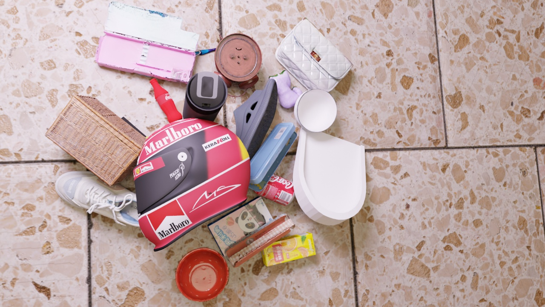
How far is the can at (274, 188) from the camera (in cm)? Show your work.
Edges: (254, 191), (288, 204)
Physical span ≈ 9.2 cm
Span in pixels = √((288 - 254)² + (204 - 191)²) = 36 px
Focal length ≈ 390 px
Distance = focal length · physical span / span in pixels = 390 · 9.2 / 36 = 99.7 cm
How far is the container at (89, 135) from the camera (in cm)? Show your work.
Edges: (62, 110), (134, 166)
Physical span ≈ 20.5 cm
Span in pixels = √((134 - 62)² + (166 - 110)²) = 91 px
Distance = focal length · physical span / span in pixels = 390 · 20.5 / 91 = 87.9 cm
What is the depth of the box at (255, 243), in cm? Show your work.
Edges: (228, 260), (290, 219)
Physical span ≈ 18.5 cm
Span in pixels = √((290 - 228)² + (260 - 219)²) = 74 px
Distance = focal length · physical span / span in pixels = 390 · 18.5 / 74 = 97.5 cm
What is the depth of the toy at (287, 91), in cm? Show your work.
Edges: (278, 73), (293, 106)
Physical span ≈ 9.8 cm
Span in pixels = √((293 - 278)² + (106 - 73)²) = 36 px
Distance = focal length · physical span / span in pixels = 390 · 9.8 / 36 = 106.2 cm
